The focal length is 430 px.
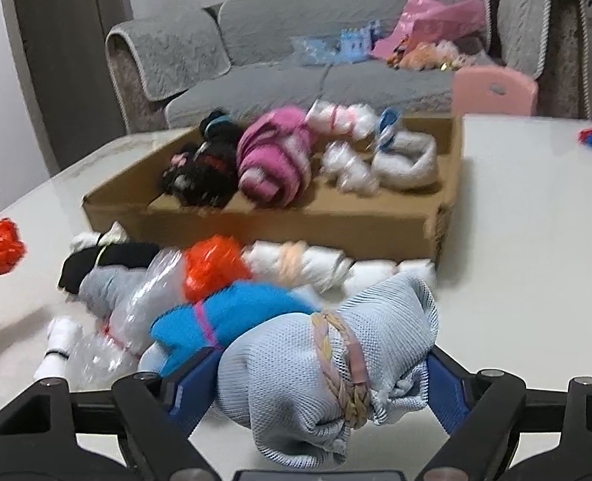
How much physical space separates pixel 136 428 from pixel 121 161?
0.647 m

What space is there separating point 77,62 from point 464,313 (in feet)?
8.055

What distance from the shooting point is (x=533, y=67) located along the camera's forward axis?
933mm

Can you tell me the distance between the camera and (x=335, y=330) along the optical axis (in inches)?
4.68

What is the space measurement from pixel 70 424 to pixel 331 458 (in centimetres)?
7.8

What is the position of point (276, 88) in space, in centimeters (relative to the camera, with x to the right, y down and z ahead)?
(-6.5, -48.8, 133.0)

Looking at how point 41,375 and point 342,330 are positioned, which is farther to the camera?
point 41,375

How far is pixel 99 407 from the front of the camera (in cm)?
8.2

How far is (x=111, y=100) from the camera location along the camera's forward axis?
6.922 ft

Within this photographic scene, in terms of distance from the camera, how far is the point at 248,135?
1.203 feet

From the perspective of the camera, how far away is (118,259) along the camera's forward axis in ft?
1.001

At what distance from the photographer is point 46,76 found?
211.7 centimetres

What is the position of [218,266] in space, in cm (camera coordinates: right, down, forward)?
(-4.8, 1.6, 26.4)

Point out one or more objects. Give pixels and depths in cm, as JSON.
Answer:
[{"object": "box", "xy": [293, 220], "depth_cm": 27.1}]

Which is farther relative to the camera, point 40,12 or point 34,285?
point 40,12

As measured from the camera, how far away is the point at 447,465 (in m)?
0.059

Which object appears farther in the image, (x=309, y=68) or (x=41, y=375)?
(x=309, y=68)

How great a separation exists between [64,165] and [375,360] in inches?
110.50
